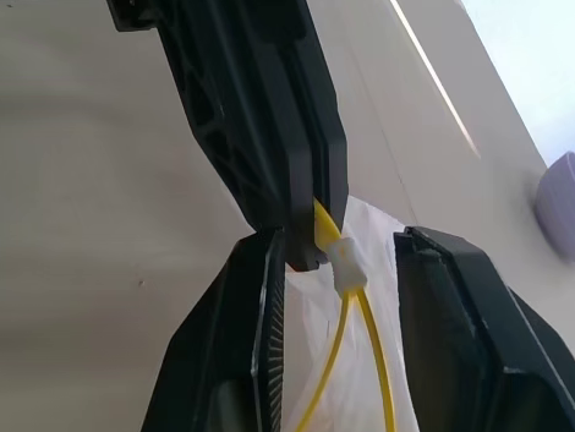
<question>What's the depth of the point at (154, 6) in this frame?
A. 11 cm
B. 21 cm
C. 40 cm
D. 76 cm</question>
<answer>A</answer>
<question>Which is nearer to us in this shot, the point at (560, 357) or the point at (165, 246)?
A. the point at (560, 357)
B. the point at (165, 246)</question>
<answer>A</answer>
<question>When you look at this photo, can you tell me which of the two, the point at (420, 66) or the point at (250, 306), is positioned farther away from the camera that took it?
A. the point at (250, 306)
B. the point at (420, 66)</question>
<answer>B</answer>
